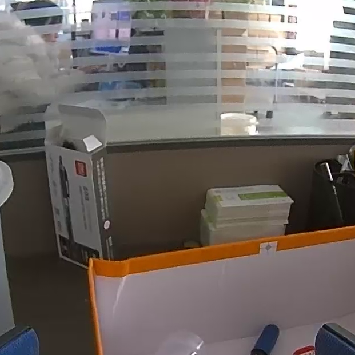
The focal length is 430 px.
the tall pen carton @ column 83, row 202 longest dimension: 175 millimetres
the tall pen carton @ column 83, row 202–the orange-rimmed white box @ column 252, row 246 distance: 195 millimetres
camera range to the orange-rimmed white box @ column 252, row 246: 333 millimetres
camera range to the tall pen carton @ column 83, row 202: 441 millimetres
